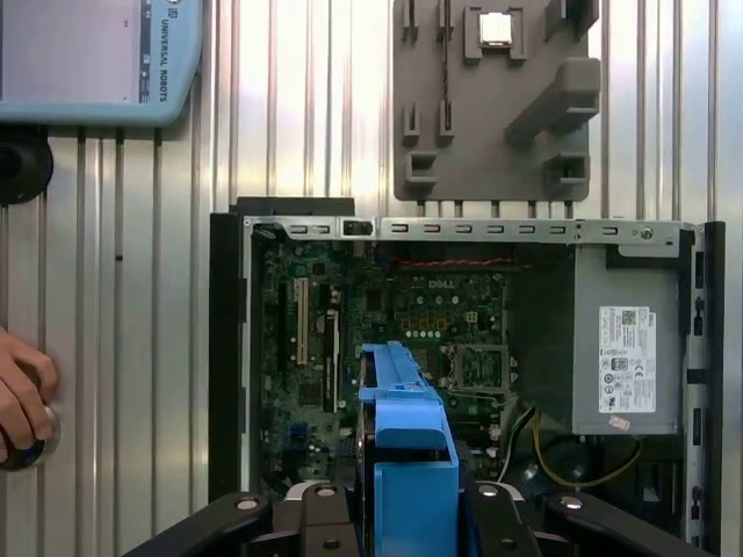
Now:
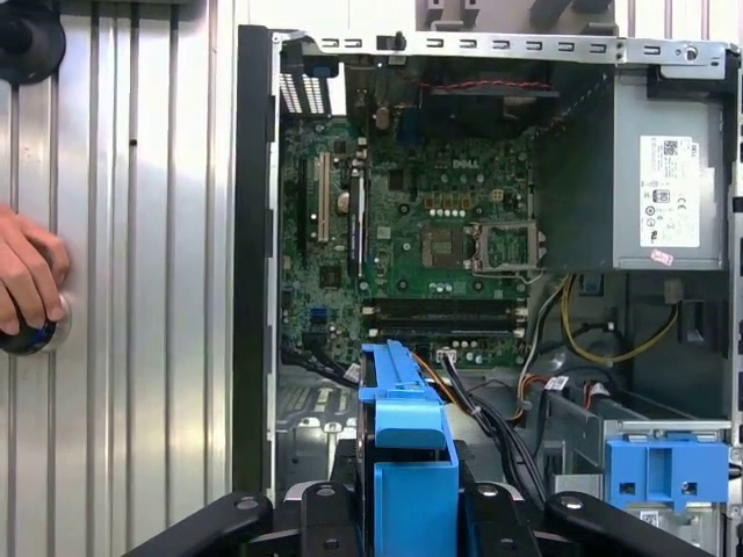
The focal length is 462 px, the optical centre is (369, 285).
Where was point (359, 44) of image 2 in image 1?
[327, 230]
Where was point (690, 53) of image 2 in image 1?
[646, 233]
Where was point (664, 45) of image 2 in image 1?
[621, 226]
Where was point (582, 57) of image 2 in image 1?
[542, 238]
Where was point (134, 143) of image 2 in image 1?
[119, 258]
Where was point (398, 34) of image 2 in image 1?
[365, 221]
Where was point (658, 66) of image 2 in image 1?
[616, 245]
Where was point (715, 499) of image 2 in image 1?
out of view
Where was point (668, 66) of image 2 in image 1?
[624, 246]
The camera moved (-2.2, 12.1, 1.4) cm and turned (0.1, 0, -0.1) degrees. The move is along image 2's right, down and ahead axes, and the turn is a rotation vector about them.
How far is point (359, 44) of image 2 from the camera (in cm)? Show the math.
Match in image 1: (327, 230)
Lens distortion: small
Corrected for the turn = (327, 230) rotated by (-0.1, 0, 0.1) degrees = (327, 231)
Parallax in y = 231 - 44 = 187 px
Pixels from centre = 231 - 285 = -54 px
Depth = (focal length * move down - pixels from centre * move ahead) / parallax = (462 * 12.1 - (-54) * 1.4) / 187 = (5590.2 - (-75.6)) / 187 = 5665.8 / 187 = 30.3 cm
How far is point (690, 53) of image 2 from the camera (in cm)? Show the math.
Match in image 1: (646, 233)
Lens distortion: small
Corrected for the turn = (646, 233) rotated by (-0.1, 0, 0.1) degrees = (646, 234)
Parallax in y = 234 - 53 = 181 px
Pixels from centre = 234 - 285 = -51 px
Depth = (focal length * move down - pixels from centre * move ahead) / parallax = (462 * 12.1 - (-51) * 1.4) / 181 = (5590.2 - (-71.4)) / 181 = 5661.6 / 181 = 31.3 cm
